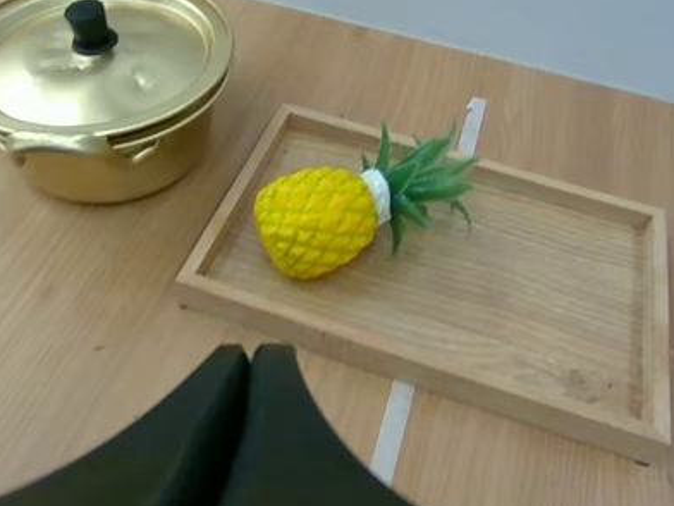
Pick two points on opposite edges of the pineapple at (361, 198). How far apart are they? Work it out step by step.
Actual span ≈ 12.7 cm
Edge pixels: (262, 237), (468, 158)
Span in pixels = sqrt((468 - 262)^2 + (237 - 158)^2) = 221 px
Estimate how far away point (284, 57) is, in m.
0.540
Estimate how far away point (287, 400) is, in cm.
9.4
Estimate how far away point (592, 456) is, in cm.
33.6
